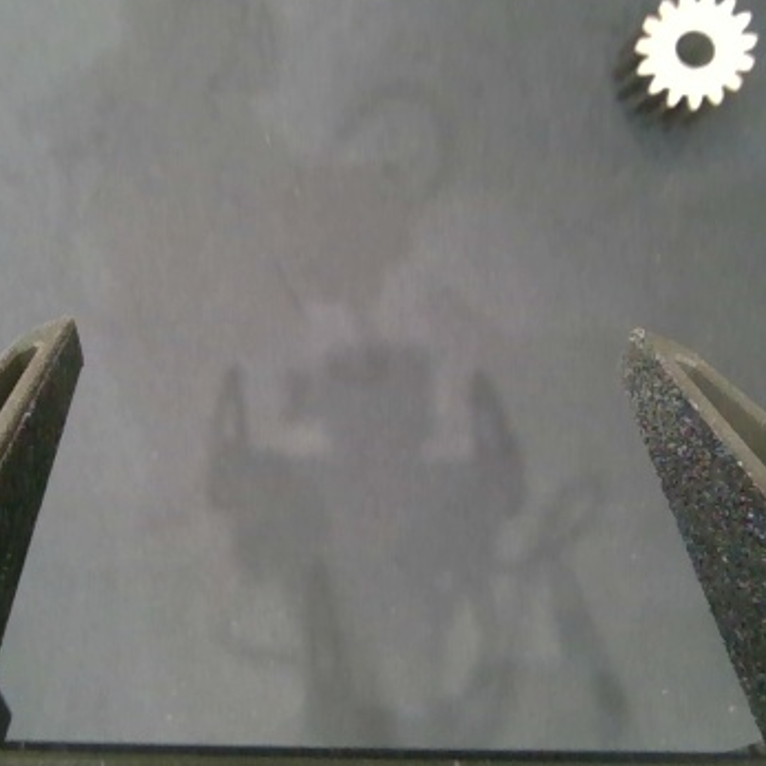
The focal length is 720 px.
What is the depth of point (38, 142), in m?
0.304
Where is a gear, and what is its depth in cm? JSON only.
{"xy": [692, 58], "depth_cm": 26.8}
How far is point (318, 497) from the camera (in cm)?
30.8
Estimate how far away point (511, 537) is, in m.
0.303
